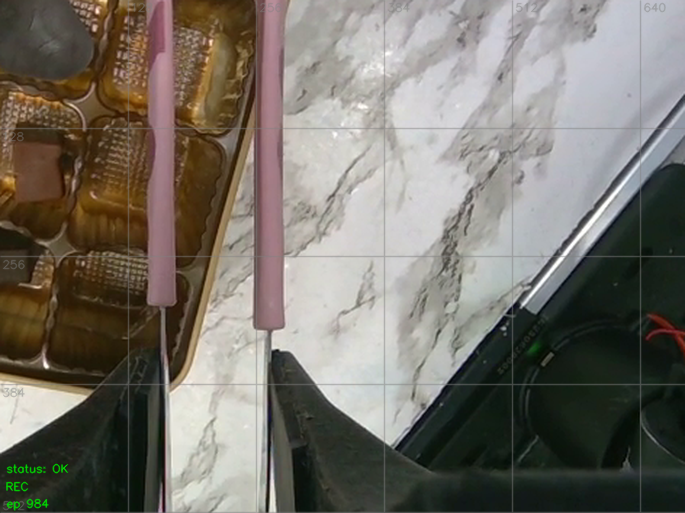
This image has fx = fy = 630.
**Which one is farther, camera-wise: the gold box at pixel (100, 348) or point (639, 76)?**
point (639, 76)

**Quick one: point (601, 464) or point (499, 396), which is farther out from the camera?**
point (499, 396)

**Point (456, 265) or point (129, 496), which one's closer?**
point (129, 496)

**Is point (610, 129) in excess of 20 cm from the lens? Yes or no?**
yes

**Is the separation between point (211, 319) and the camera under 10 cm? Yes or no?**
no

